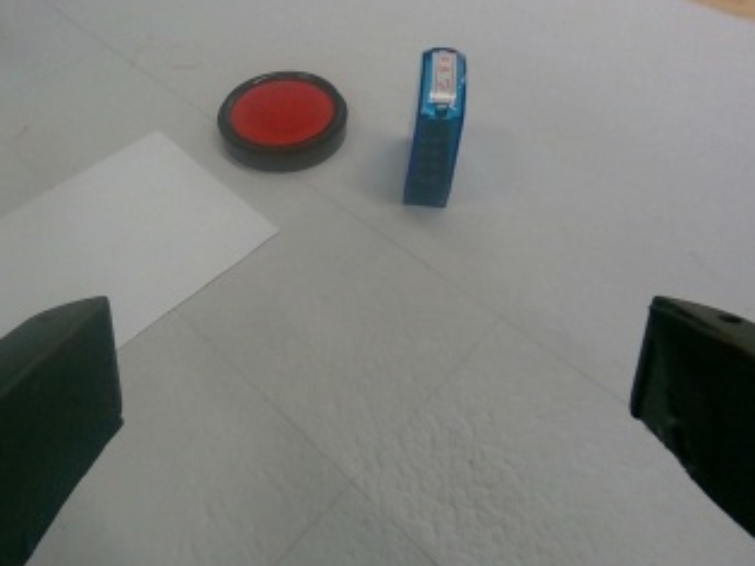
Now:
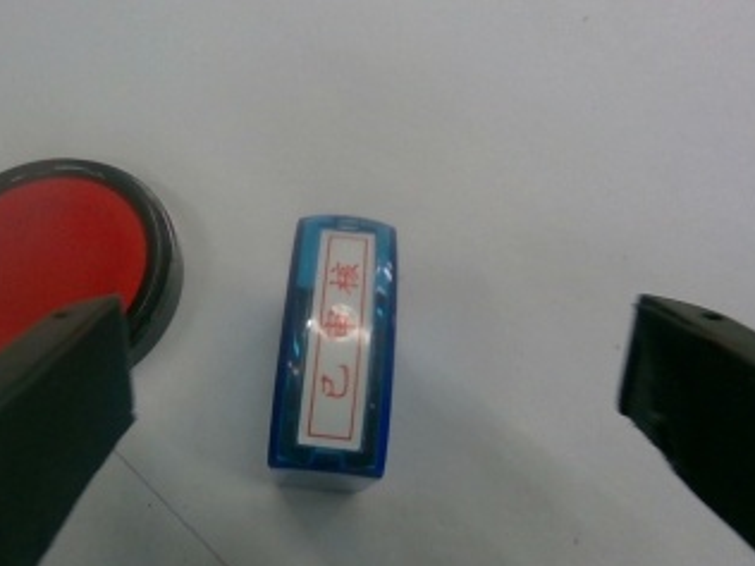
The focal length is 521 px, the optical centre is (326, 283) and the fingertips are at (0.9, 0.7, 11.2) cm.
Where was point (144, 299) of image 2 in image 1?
[331, 127]
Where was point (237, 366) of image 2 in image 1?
[379, 161]
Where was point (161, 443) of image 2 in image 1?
[342, 187]
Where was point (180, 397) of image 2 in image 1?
[349, 172]
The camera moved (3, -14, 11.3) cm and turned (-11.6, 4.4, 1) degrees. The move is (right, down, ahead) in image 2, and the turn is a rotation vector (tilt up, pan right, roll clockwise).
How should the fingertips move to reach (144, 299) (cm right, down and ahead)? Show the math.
Same point in image 1: (331, 127)
Lens distortion: small
Without the rotation = (331, 127) rotated by (11.6, -4.4, -1) degrees = (286, 3)
Disparity in y = 3 - 299 = -296 px
Pixels from centre = 3 - 283 = -280 px
Depth = (focal length * move down - pixels from centre * move ahead) / disparity = (521 * (-14) - (-280) * 11.3) / (-296) = (-7294 - (-3164)) / (-296) = -4130 / (-296) = 14.0 cm
Right of the camera = (x - centre x) * depth / focal length = (144 - 326) * 14.0 / 521 = -4.9 cm
Down from the camera = (y - centre y) * depth / focal length = (299 - 283) * 14.0 / 521 = 0.4 cm
Offset = (right, down, depth) - fingertips = (-4.9, 0.4, 14.0) - (0.9, 0.7, 11.2) = (-5.8, -0.3, 2.8) cm
Between the fingers? no
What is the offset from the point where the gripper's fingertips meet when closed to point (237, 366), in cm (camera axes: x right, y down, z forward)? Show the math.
Same point in image 1: (379, 161)
Lens distortion: small
Without the rotation = (379, 161) rotated by (11.6, -4.4, -1) degrees = (338, 43)
Disparity in y = 43 - 366 = -323 px
Pixels from centre = 43 - 283 = -240 px
Depth = (focal length * move down - pixels from centre * move ahead) / disparity = (521 * (-14) - (-240) * 11.3) / (-323) = (-7294 - (-2712)) / (-323) = -4582 / (-323) = 14.2 cm
Right of the camera = (x - centre x) * depth / focal length = (237 - 326) * 14.2 / 521 = -2.4 cm
Down from the camera = (y - centre y) * depth / focal length = (366 - 283) * 14.2 / 521 = 2.3 cm
Offset = (right, down, depth) - fingertips = (-2.4, 2.3, 14.2) - (0.9, 0.7, 11.2) = (-3.3, 1.6, 3.0) cm
Between the fingers? no
